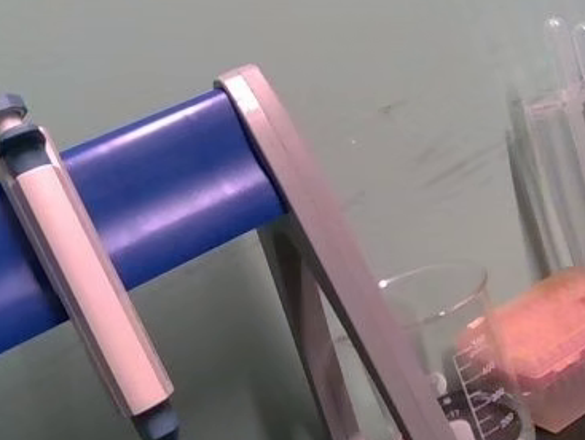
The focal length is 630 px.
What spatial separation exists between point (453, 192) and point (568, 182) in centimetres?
12.1

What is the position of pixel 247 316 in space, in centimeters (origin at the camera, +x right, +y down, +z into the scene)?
(-3.2, 6.9, 44.5)

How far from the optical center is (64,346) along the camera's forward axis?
386 millimetres

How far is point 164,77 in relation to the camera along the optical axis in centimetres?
43.0

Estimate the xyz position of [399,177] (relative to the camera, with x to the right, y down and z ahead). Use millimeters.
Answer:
(85, -33, 502)

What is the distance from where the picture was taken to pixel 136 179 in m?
0.259

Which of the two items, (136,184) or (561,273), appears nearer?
(136,184)

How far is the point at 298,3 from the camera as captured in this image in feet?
1.526

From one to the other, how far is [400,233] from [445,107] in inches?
4.32

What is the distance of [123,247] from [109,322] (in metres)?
0.032

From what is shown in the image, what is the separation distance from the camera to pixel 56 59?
0.404m

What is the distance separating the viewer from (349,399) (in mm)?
440

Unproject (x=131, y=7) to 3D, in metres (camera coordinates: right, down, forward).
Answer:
(-0.106, -0.140, 0.420)

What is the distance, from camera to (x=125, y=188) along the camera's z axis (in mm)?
257

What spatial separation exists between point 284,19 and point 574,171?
0.296 m

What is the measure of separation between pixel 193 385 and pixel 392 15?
31.7cm

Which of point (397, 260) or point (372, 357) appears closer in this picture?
point (372, 357)

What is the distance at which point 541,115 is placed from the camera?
55.5cm

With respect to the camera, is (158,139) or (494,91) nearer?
(158,139)

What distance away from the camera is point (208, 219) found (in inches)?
10.55

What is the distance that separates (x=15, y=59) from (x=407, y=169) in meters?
0.292
